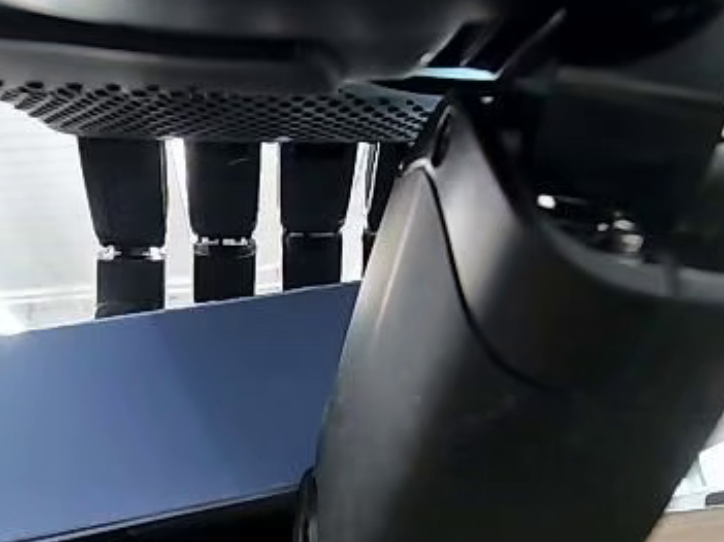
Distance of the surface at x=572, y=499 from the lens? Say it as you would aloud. seven centimetres
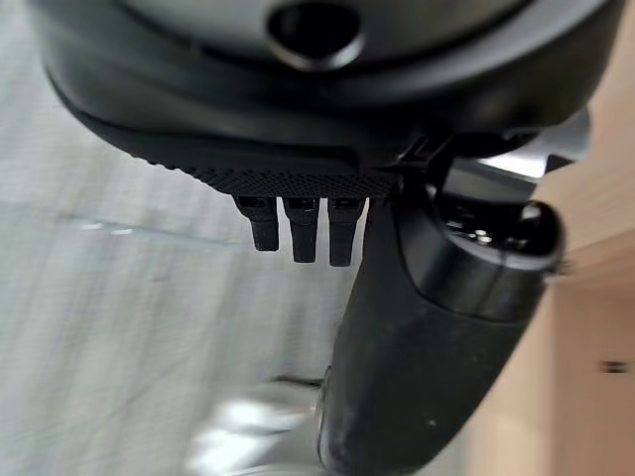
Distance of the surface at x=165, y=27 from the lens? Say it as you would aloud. four centimetres
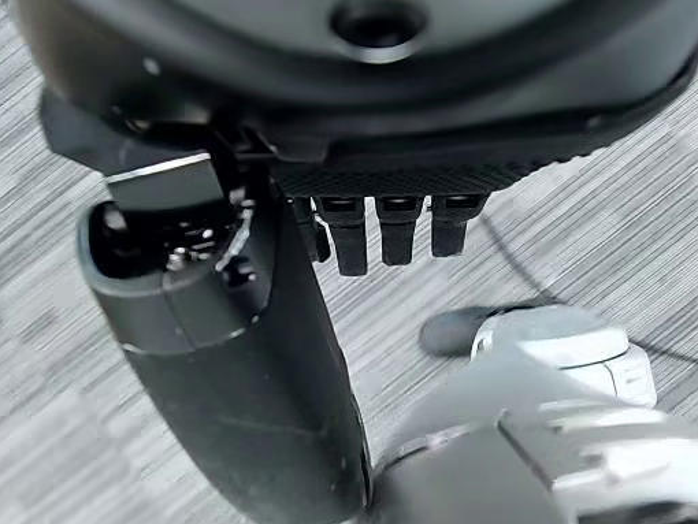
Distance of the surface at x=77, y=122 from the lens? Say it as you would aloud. five centimetres
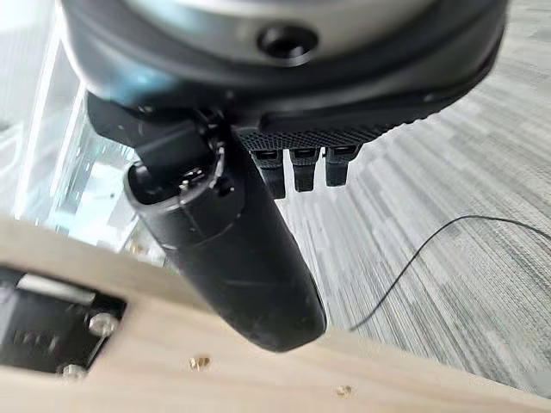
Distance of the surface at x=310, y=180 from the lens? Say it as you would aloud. fifteen centimetres
